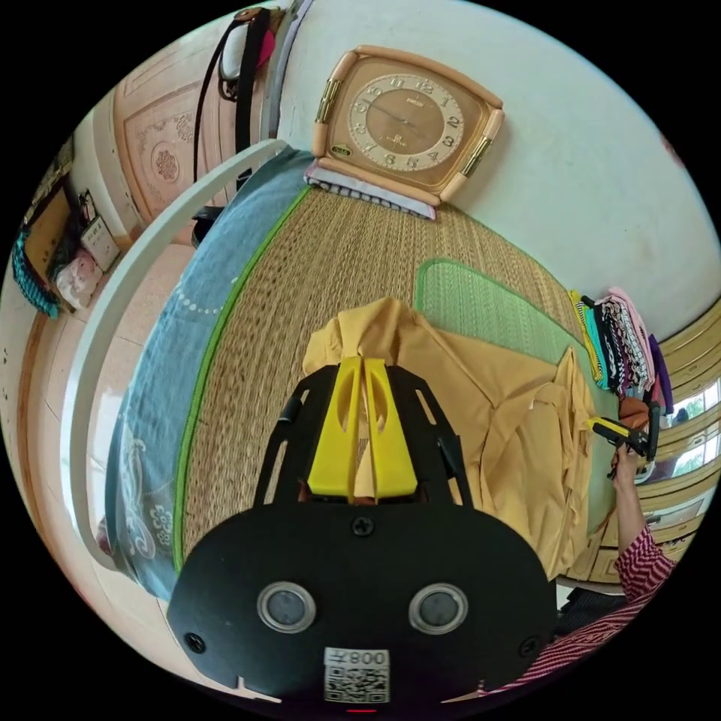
range the spot at pixel column 230, row 224 to the woven straw mat near column 330, row 263: 22.0 cm
the spot at pixel column 280, row 295 ↔ the spot at pixel column 360, row 278 distance: 14.0 cm
farther object (the woven straw mat near column 330, row 263 | the spot at pixel column 192, row 387): The woven straw mat near column 330, row 263
foreground pick, the spot at pixel column 212, row 342 vs the spot at pixel column 380, row 264: The spot at pixel column 212, row 342
the spot at pixel column 280, row 295 depth value: 29.9 cm
